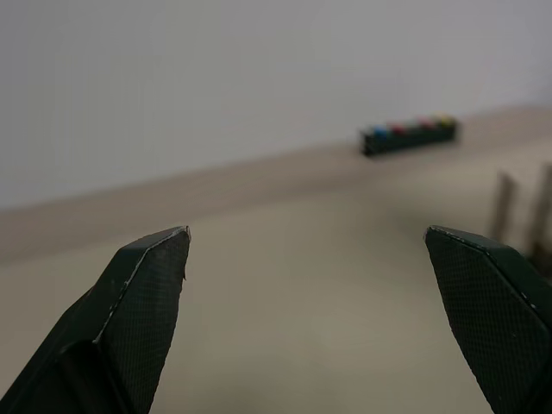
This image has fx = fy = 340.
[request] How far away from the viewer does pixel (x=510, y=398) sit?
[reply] Roughly 2.6 inches.
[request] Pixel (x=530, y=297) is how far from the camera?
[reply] Roughly 2.4 inches.
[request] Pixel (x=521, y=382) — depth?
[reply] Roughly 2.5 inches.
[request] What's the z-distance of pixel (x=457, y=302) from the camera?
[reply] Roughly 3.4 inches.
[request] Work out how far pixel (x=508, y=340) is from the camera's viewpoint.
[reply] Roughly 2.6 inches.
